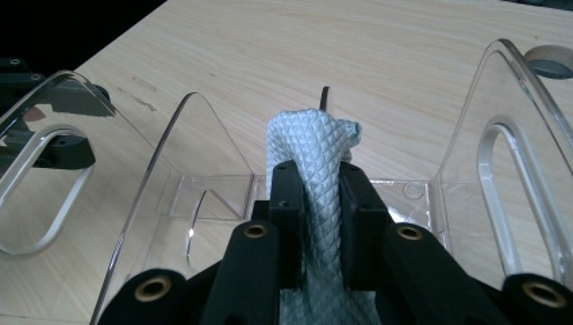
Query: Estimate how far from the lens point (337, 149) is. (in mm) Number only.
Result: 97
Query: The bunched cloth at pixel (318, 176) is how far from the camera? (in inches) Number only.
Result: 3.6
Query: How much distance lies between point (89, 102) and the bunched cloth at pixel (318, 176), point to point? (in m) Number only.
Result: 0.199
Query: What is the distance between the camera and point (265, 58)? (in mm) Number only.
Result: 378
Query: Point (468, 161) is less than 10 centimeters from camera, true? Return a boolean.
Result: False
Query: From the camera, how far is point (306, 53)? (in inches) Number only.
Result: 14.5
